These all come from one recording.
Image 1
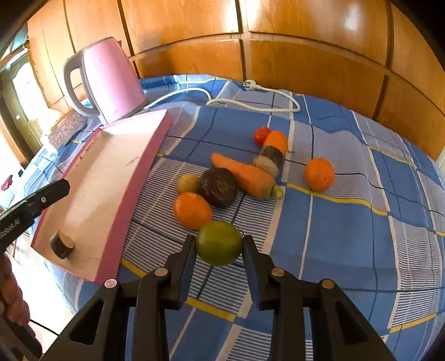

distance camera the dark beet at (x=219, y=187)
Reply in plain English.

Roughly 16.8 cm from the viewpoint.

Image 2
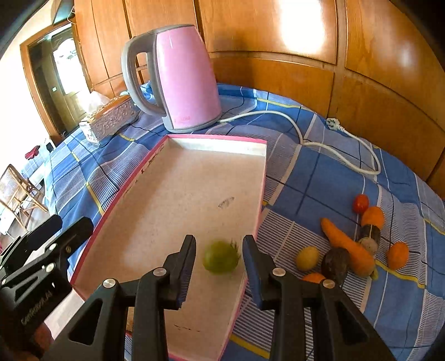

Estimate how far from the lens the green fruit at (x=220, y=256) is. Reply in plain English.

The depth is 14.6 cm.

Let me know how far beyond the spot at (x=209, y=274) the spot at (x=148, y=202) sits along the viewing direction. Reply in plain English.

I'd say 6.8 cm.

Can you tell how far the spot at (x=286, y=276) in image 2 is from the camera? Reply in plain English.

7.1 cm or so.

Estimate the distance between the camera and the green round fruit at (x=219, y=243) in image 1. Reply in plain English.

Approximately 10.6 cm.

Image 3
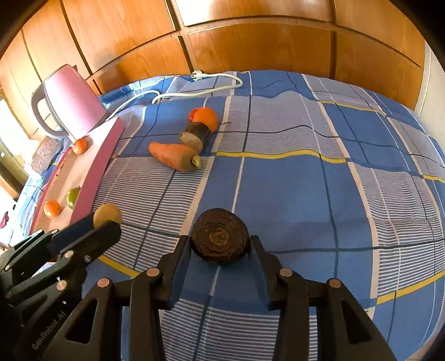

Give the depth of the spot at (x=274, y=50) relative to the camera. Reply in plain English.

It's about 29.4 cm away.

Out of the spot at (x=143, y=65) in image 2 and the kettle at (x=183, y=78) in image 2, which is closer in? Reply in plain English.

It's the kettle at (x=183, y=78) in image 2.

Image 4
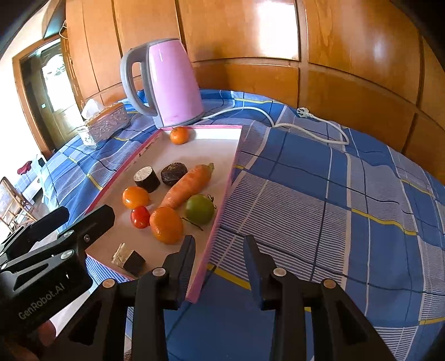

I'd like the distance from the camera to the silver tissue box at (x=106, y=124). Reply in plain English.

It's roughly 42.6 cm from the lens.

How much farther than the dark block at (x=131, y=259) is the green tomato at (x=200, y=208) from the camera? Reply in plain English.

4.0 cm more distance.

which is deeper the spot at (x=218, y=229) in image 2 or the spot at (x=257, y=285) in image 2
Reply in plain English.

Looks like the spot at (x=218, y=229) in image 2.

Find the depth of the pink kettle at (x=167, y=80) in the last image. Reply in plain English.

Somewhere near 31.2 cm.

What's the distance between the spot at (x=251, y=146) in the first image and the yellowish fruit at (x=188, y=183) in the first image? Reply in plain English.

My estimate is 11.4 cm.

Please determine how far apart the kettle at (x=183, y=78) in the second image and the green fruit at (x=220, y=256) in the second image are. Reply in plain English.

They're about 30.3 cm apart.

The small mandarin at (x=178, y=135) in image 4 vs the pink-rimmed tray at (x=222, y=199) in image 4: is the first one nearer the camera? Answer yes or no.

No.

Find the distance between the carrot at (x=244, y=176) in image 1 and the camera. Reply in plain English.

Close to 17.7 cm.

